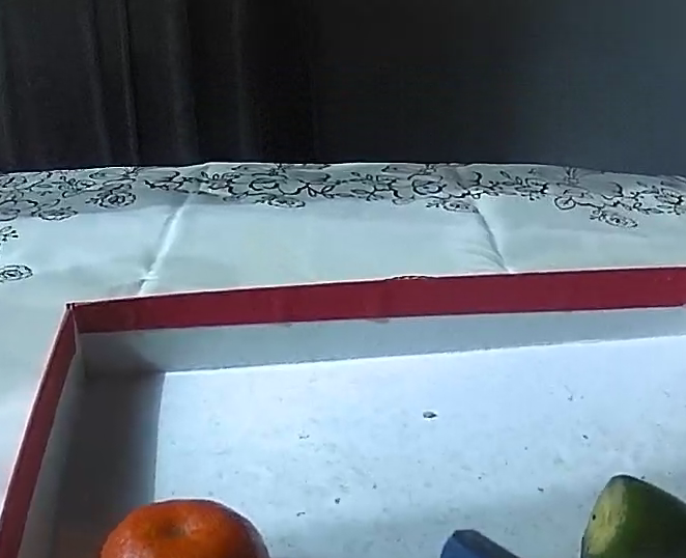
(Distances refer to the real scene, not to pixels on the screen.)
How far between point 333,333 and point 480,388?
66mm

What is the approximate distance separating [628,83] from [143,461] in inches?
42.88

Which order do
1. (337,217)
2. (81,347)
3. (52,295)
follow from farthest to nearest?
(337,217) > (52,295) > (81,347)

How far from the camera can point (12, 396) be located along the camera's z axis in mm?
301

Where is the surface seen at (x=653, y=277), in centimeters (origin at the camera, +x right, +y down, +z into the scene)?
(15.1, -0.3, 35.4)

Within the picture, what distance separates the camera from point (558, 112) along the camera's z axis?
120.0 cm

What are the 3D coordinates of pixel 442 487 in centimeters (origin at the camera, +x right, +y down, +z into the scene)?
(3.6, 7.0, 25.8)

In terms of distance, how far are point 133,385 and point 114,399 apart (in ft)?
0.039

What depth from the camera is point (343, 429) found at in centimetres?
28.4

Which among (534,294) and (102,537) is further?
(534,294)

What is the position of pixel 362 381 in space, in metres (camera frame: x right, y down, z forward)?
(0.008, 0.041, 0.314)

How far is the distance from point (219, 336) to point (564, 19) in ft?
3.338

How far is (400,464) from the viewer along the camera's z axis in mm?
268

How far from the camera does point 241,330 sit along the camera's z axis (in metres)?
0.319

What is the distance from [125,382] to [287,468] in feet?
0.283

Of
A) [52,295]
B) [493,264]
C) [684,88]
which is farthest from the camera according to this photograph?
[684,88]

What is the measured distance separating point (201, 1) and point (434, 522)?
101.4cm

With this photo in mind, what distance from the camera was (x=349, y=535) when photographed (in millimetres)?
234

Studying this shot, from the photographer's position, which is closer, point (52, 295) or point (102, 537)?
point (102, 537)

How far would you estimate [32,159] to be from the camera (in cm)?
74.4

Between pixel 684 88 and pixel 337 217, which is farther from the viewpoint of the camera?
pixel 684 88

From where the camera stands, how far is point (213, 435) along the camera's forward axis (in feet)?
0.915

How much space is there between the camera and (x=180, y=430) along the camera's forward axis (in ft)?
0.919
